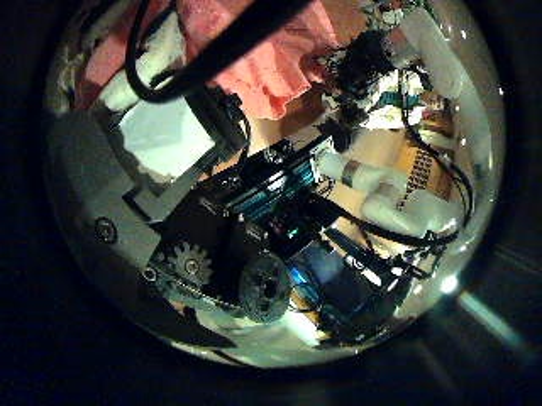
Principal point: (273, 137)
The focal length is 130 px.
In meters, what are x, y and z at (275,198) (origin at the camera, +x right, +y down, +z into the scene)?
(0.008, 0.220, 0.429)

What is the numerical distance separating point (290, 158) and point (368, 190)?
10.82 inches

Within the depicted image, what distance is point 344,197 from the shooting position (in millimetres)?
2136

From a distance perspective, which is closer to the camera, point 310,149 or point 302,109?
point 302,109

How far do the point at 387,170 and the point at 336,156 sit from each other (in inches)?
7.29

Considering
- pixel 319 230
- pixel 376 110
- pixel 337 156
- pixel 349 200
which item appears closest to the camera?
pixel 319 230

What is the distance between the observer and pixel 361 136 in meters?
0.947

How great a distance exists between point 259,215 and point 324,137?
1.261ft

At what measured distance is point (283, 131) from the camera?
32.8 centimetres

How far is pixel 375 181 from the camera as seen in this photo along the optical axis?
28.7 cm

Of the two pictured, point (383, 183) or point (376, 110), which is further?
point (376, 110)

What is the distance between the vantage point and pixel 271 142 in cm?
31.9

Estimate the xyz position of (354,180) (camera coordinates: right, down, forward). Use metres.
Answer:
(0.251, 0.132, 0.339)

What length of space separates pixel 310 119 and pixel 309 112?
0.021m

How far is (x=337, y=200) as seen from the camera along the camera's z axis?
6.688ft

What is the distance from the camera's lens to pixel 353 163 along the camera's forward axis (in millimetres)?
371

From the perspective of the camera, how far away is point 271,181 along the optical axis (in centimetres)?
41.3

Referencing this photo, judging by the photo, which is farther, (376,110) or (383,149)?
(383,149)

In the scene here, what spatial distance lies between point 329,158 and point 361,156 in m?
2.197

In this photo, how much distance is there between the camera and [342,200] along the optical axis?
7.001ft

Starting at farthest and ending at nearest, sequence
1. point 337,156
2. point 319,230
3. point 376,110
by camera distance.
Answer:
point 376,110
point 337,156
point 319,230

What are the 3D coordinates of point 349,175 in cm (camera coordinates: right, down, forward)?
(24.1, 12.0, 35.6)

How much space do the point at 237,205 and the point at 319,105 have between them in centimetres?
39.9
